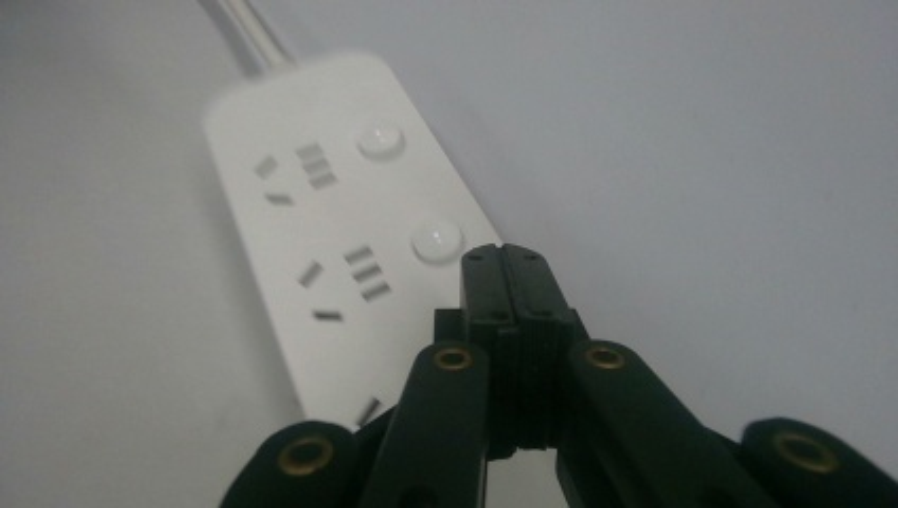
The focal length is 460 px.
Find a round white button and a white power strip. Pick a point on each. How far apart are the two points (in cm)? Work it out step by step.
Round white button: pixel (437, 238), depth ≈ 13.4 cm
White power strip: pixel (361, 216), depth ≈ 13.8 cm
Difference across the image ≈ 2.4 cm
Depth difference = 13.8 - 13.4 = 0.4 cm
Total distance = √(difference across the image² + depth difference²) = √(2.4² + 0.4²) = 2.4 cm
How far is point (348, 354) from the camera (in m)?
0.119
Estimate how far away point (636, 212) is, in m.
0.177
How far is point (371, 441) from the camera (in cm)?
6.5
